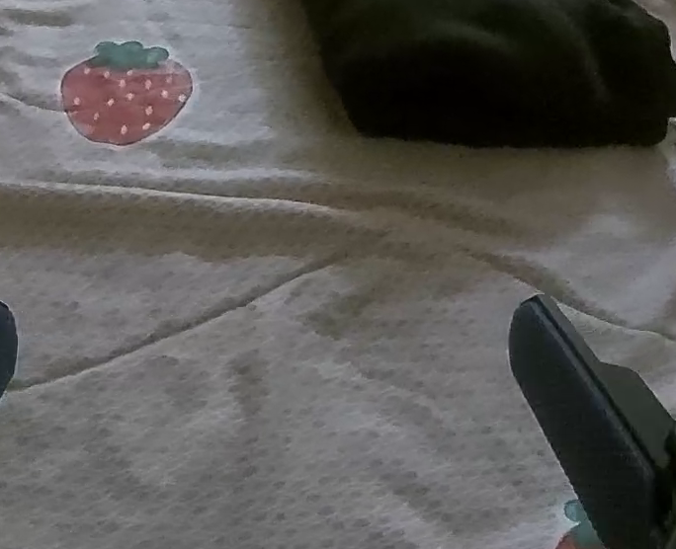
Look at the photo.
(1) Which object has the greater depth, the spot at pixel column 537, row 283 or the strawberry-print bedsheet @ column 63, row 261?
Solution: spot at pixel column 537, row 283
